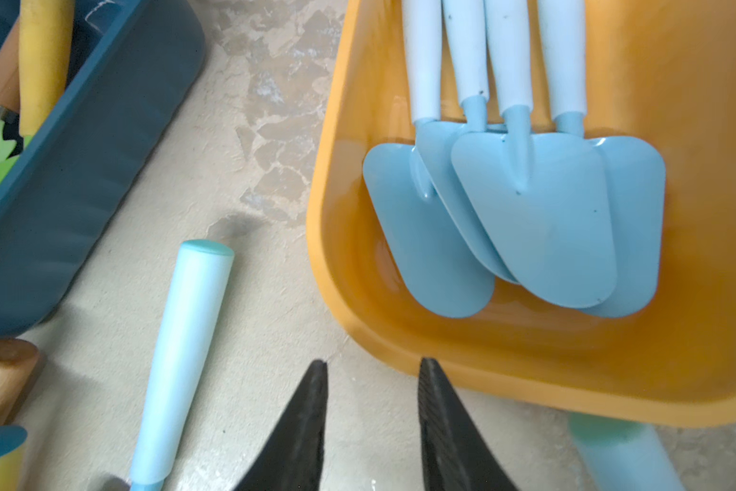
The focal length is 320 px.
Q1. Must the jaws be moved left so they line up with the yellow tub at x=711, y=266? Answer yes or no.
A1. no

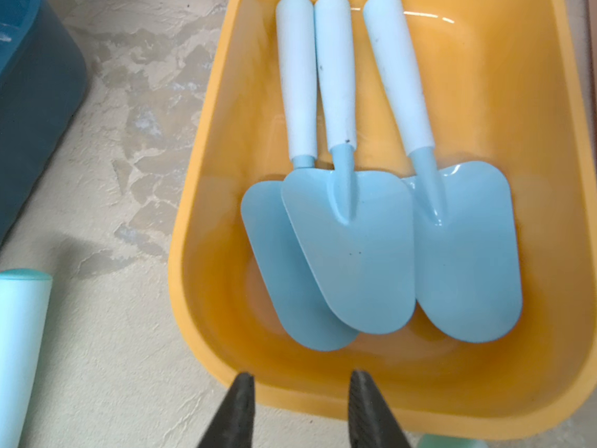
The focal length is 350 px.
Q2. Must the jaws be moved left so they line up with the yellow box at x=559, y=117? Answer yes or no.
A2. no

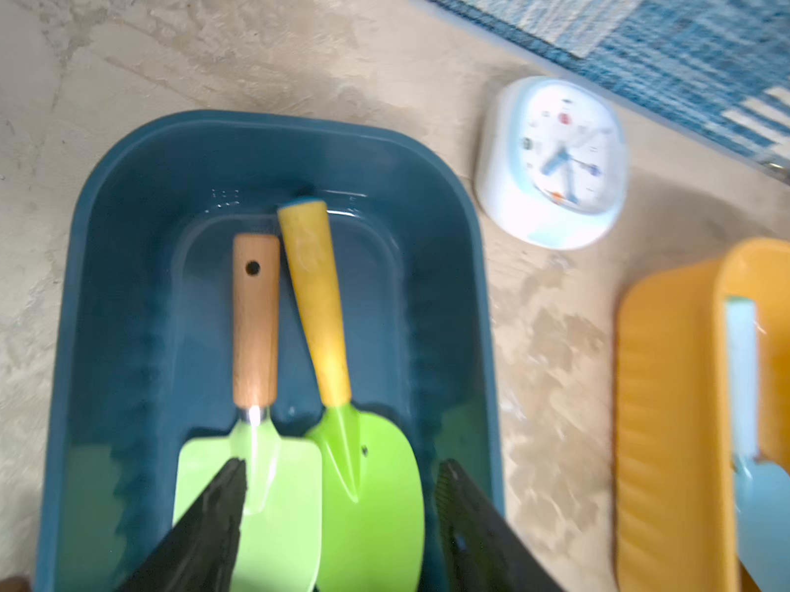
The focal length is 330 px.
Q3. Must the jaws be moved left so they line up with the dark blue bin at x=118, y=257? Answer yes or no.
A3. yes

